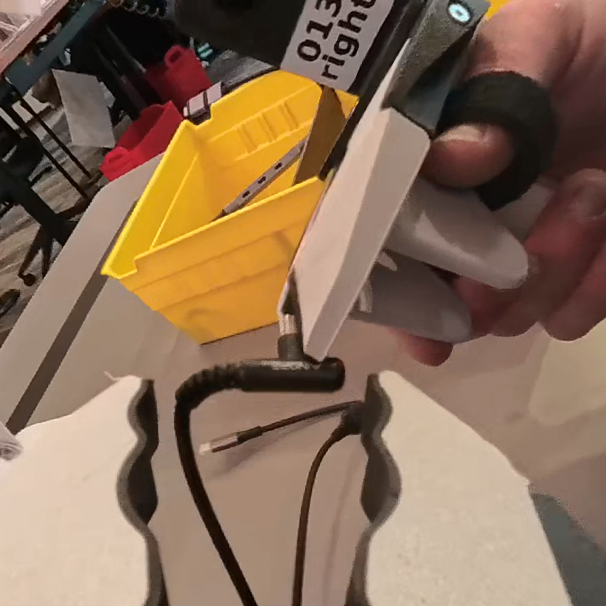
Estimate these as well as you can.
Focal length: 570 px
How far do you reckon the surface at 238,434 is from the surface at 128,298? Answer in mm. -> 327
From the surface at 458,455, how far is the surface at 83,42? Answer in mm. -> 3692
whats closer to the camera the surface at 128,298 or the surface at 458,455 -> surface at 458,455
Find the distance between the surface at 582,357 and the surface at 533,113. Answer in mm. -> 169
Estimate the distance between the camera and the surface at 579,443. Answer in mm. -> 263
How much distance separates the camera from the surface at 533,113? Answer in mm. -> 169
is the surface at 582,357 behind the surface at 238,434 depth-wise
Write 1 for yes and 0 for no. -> 0
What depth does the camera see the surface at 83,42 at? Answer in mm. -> 3321
